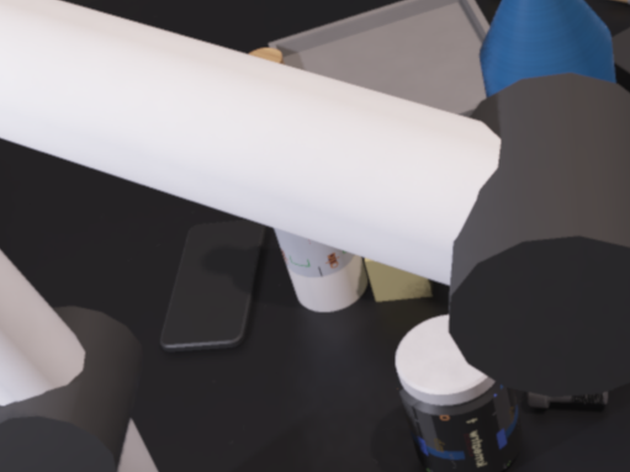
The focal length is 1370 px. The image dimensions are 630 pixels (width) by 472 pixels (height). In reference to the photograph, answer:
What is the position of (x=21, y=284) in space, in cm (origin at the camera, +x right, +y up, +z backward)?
(-16.8, -2.8, -78.5)

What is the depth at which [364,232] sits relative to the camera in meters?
0.500

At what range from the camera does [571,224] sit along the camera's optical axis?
0.445 m

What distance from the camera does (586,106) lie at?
0.491m

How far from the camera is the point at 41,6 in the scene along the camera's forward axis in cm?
55.4

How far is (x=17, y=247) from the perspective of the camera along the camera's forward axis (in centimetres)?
126.8

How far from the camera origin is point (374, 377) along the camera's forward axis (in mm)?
1050

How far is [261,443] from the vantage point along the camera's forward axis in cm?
102.7

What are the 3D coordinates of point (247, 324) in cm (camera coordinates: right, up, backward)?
(-5.6, -7.3, -112.1)

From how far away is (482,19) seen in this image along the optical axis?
1330mm

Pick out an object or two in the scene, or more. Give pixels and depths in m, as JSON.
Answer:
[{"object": "jar", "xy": [454, 408], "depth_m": 0.901}]
